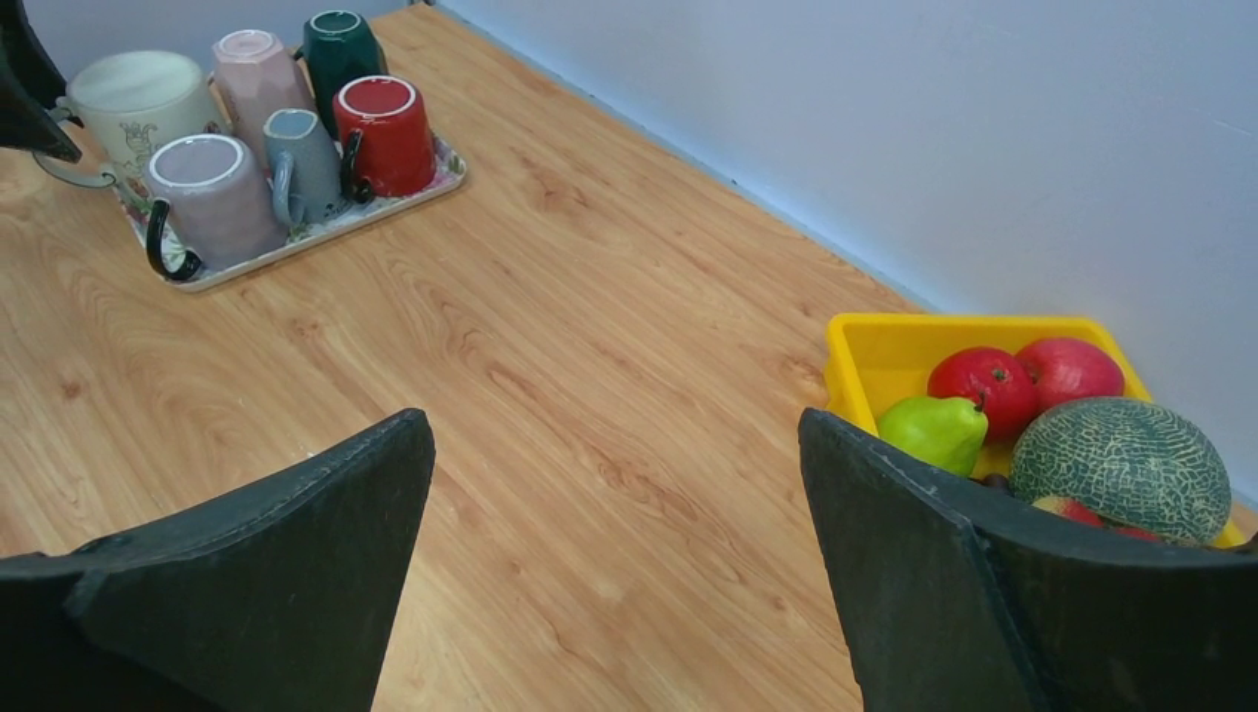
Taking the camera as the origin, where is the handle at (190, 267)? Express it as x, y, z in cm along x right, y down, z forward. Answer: (-37.6, -7.4, 54.9)
